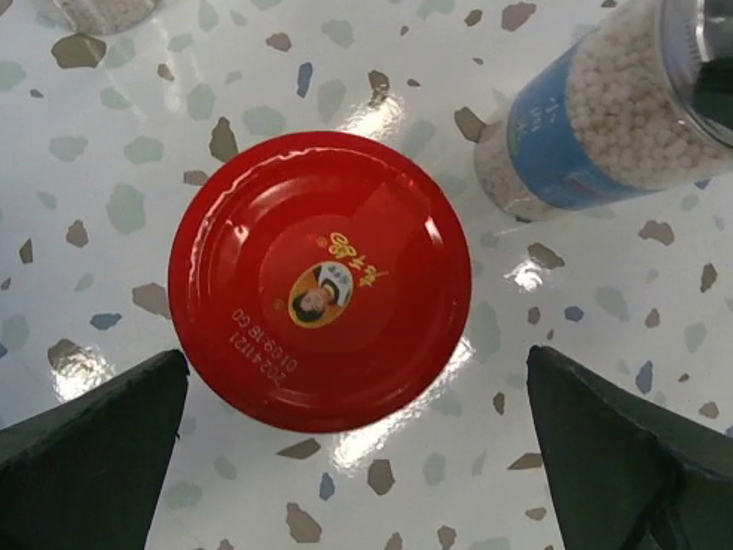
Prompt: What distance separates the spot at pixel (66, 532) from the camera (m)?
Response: 0.094 meters

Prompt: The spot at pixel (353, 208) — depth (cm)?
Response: 12.6 centimeters

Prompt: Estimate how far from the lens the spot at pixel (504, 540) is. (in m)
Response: 0.267 meters

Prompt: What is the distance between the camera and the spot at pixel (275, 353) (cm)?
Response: 12.3 centimeters

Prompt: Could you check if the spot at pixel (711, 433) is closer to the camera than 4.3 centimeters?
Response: No

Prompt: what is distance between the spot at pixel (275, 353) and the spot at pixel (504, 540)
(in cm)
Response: 19.8 centimeters

